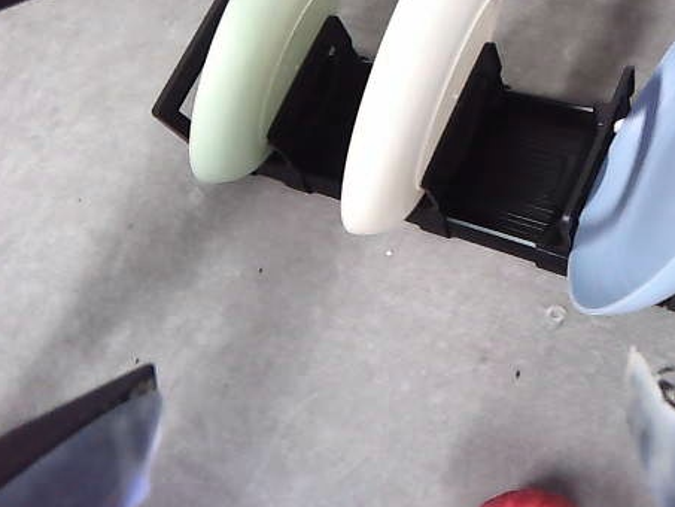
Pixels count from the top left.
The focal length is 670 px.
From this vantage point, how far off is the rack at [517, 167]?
Its depth is about 45cm.
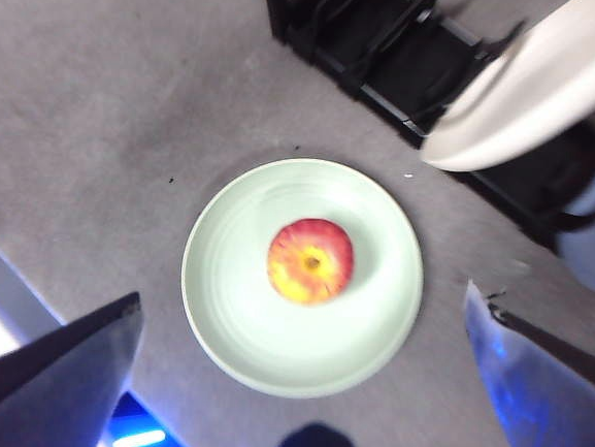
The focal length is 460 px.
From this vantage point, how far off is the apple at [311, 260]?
Its depth is about 35cm.
